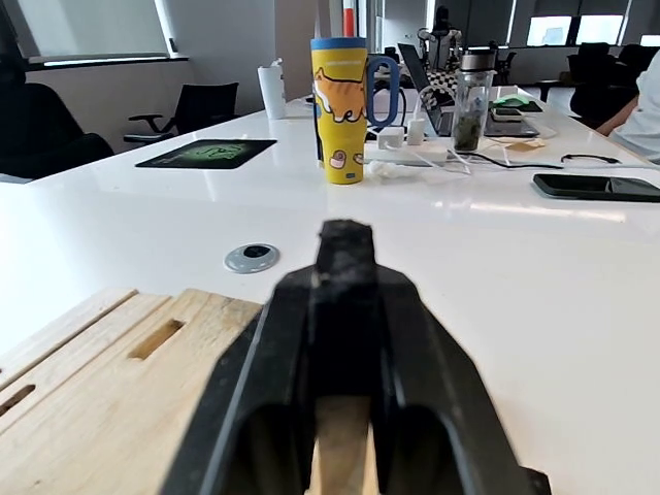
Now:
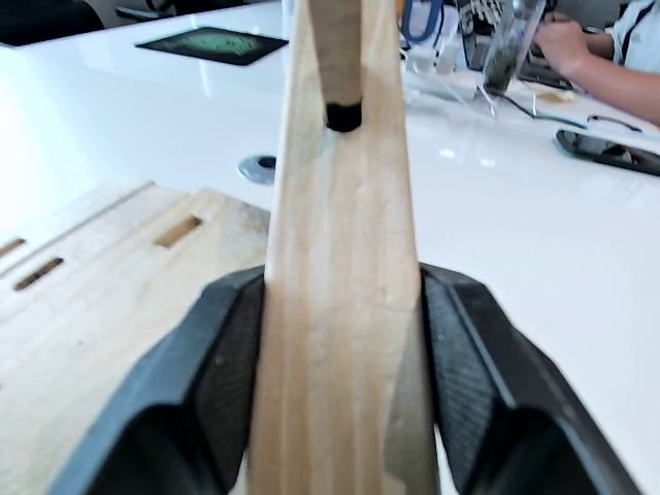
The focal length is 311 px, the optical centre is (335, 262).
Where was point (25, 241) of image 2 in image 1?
[2, 371]
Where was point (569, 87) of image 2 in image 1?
[536, 133]
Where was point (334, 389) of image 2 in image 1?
out of view
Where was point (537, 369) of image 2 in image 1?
on the gripper
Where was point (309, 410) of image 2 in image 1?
out of view
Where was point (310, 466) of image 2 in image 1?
out of view
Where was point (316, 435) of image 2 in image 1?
out of view
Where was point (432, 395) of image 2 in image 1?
on the gripper
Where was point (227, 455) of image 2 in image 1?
on the gripper
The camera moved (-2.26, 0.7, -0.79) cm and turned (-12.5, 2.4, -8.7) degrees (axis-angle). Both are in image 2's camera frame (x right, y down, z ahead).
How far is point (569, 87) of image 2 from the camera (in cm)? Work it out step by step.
Match in image 1: (536, 133)
Lens distortion: small
Corrected for the turn = (536, 133) rotated by (12.5, -2.4, 8.7) degrees = (563, 85)
Disparity in x = 563 − 569 = -6 px, too small to triangulate
Estimated depth ≈ 64.5 cm
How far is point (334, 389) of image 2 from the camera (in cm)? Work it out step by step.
Match in image 1: out of view, so can't triangulate
Estimated depth ≈ 7.2 cm
